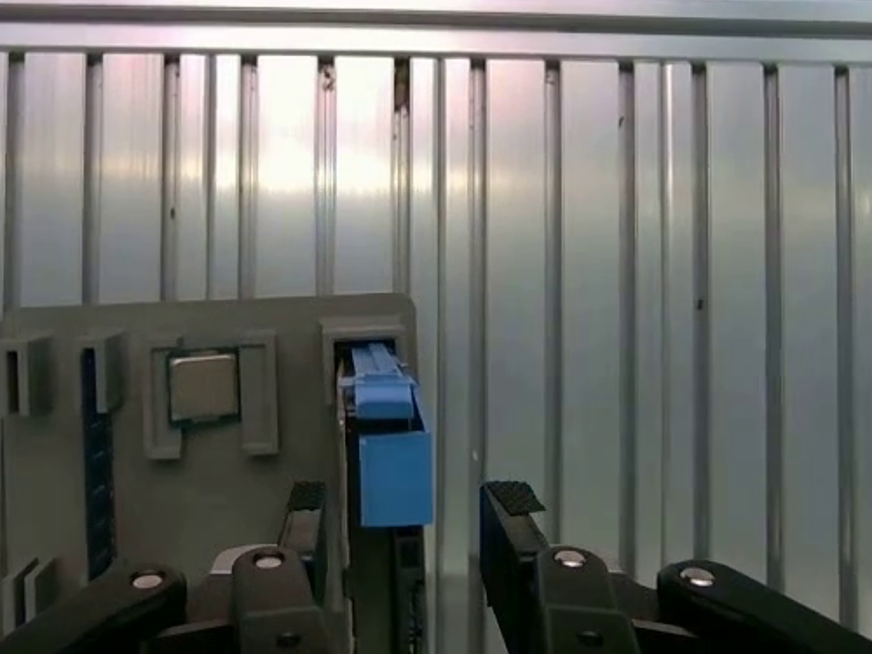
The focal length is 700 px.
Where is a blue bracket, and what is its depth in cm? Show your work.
Pixel: (395, 450)
Edges: (358, 436), (427, 432)
Span in pixels = sqrt((427 - 358)**2 + (436 - 432)**2) = 69 px
Physical span ~ 2.0 cm
Depth = focal length * physical span / span in pixels = 700 * 2.0 / 69 = 20.3 cm
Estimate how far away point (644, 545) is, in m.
0.360
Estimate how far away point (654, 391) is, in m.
0.364
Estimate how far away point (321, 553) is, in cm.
12.4
